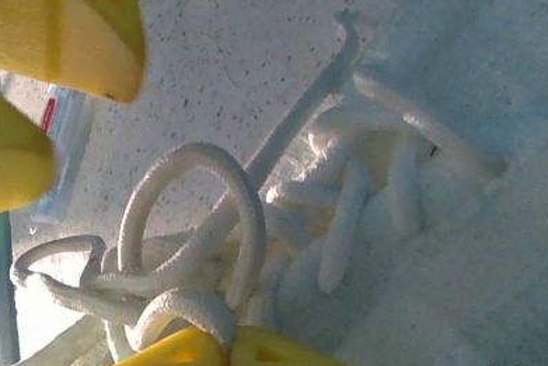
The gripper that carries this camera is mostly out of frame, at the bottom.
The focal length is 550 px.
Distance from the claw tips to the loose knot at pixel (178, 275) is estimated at 18 mm.
